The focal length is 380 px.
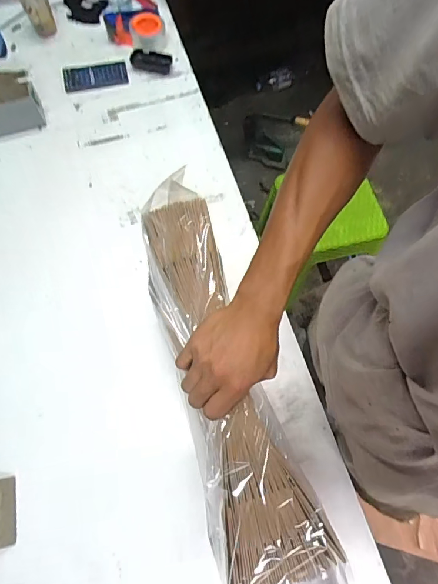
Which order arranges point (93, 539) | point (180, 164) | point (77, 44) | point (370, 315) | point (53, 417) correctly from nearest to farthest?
point (370, 315) < point (93, 539) < point (53, 417) < point (180, 164) < point (77, 44)

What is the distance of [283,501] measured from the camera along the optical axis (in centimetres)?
35.8

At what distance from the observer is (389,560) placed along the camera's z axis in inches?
45.72

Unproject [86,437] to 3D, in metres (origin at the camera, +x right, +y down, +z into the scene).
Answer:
(-0.262, 0.291, 0.740)

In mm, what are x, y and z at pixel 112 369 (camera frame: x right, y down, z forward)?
(-223, 163, 790)

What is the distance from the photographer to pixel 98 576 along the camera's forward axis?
61.4 cm

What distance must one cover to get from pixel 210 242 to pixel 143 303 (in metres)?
0.39

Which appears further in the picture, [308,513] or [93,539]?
[93,539]

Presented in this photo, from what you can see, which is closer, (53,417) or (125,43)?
(53,417)

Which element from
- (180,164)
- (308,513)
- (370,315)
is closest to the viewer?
(308,513)

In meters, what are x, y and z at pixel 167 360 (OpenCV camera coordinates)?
(-0.110, 0.151, 0.815)

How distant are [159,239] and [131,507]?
52.3 centimetres

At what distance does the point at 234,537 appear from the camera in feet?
1.14

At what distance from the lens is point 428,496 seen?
1.541 ft

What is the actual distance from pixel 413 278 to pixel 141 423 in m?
0.63

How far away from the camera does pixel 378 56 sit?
298 millimetres

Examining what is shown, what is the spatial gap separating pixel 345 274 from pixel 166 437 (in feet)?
1.58

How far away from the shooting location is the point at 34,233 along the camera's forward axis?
88.4 centimetres

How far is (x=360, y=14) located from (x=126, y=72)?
889mm

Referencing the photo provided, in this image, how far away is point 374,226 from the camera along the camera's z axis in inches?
42.82

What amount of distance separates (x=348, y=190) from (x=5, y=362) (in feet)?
2.38

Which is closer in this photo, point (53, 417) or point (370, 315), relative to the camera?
point (370, 315)

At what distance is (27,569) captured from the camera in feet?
2.00
